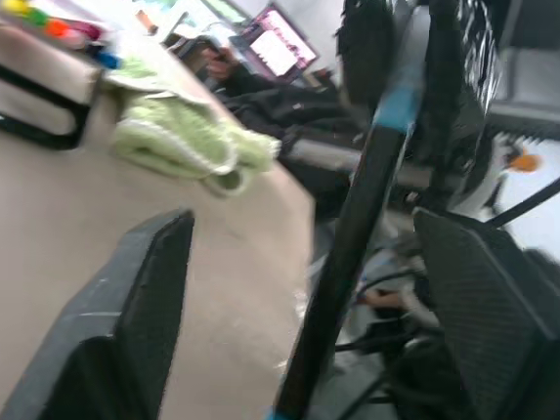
(1) How far does the camera sit from the barrel at (350, 252)? Roughly is fine. Answer in a sentence.
Solution: The camera is separated from the barrel at (350, 252) by 95 mm.
(2) Quick check: how far is the barrel at (350, 252) from the surface at (326, 326)? Roughly is fine. Answer in a sentence.
Solution: In the real scene, the barrel at (350, 252) and the surface at (326, 326) are separated by 19 mm, point to point.
(3) Work out which of the surface at (292, 408) and the surface at (12, 121) is closer to the camera. Answer in a sentence.
Solution: Weighing the surface at (292, 408) against the surface at (12, 121) for camera distance, the nearer is the surface at (292, 408).
(4) Now determine: the surface at (416, 29) or the surface at (495, 247), which is farther from the camera? Answer in a sentence.
Solution: Of the surface at (416, 29) and the surface at (495, 247), the more remote from the camera is the surface at (416, 29).
(5) Looking at this photo, what's the depth of the surface at (27, 155)? Roughly is fine. Answer in a sentence.
Solution: Looking through the camera, the surface at (27, 155) is about 242 mm away.
(6) How far from the camera would you say the surface at (326, 326) is? Roughly is fine. Answer in a sentence.
Solution: The surface at (326, 326) lies at roughly 93 mm from the camera.
(7) How far does the surface at (290, 402) lie from the point of view of this shot? Roughly is fine. Answer in a sentence.
Solution: The surface at (290, 402) appears at a camera distance of 92 mm.
